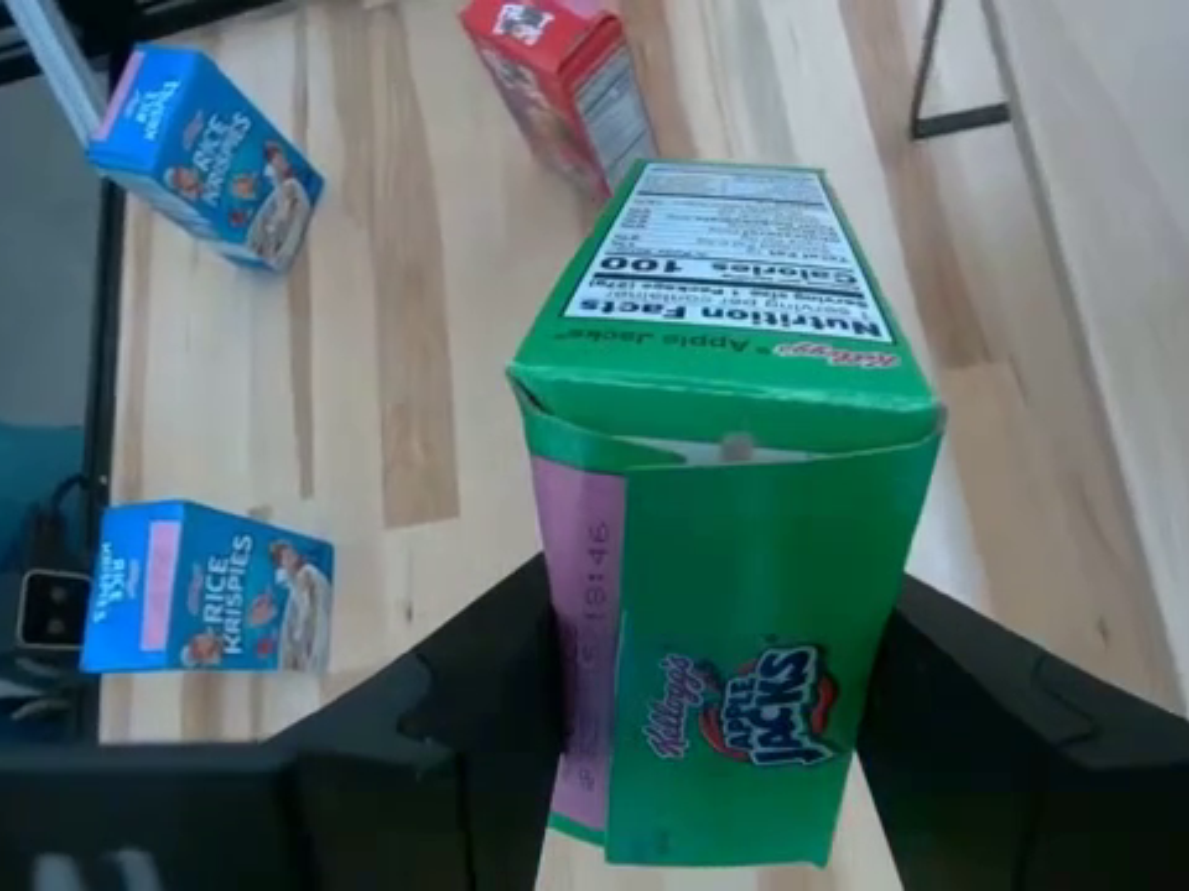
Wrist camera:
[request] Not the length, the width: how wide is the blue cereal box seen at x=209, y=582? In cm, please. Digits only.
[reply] 7.2
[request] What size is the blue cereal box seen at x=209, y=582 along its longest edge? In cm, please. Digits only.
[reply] 12.1
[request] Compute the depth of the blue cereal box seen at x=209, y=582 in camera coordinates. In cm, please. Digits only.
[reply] 36.4
